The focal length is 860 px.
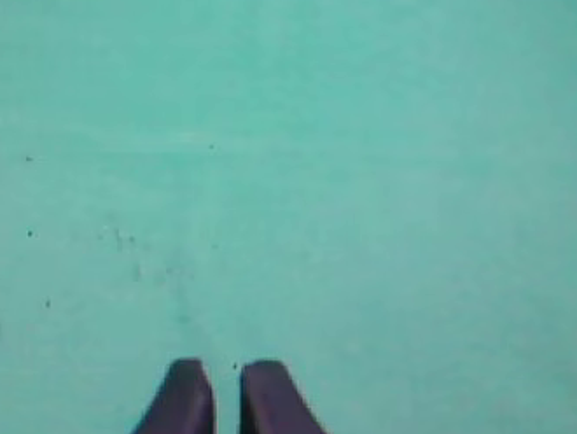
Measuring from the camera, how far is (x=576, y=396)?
0.949ft

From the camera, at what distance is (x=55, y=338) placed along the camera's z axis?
0.306m

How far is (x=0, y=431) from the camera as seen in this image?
10.92 inches

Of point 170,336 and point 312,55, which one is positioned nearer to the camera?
point 170,336

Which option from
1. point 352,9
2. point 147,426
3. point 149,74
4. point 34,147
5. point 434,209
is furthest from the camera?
point 352,9

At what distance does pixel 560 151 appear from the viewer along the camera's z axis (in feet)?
1.275

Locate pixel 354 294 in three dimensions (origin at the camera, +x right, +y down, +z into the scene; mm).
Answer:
(24, 29, 323)

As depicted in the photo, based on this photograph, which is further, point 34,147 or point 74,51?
point 74,51

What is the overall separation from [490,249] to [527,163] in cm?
6.0

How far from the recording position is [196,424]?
9.5cm

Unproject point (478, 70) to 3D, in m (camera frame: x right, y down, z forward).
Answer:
(0.096, -0.074, 0.440)

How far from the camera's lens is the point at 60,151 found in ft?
1.285

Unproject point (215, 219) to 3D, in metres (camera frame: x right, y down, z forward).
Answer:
(-0.030, 0.001, 0.355)

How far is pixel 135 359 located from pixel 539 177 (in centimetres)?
18.9

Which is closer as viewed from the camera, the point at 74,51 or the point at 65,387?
the point at 65,387

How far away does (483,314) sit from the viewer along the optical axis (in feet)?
1.037

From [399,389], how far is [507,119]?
0.169 metres

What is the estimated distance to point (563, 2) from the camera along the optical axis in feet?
1.620

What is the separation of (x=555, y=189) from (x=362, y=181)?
0.079 metres

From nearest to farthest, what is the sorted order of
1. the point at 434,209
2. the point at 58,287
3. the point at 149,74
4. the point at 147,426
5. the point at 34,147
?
the point at 147,426
the point at 58,287
the point at 434,209
the point at 34,147
the point at 149,74

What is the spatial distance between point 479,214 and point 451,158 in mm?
38

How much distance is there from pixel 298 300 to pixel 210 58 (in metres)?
0.182

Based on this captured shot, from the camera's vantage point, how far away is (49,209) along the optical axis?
361mm
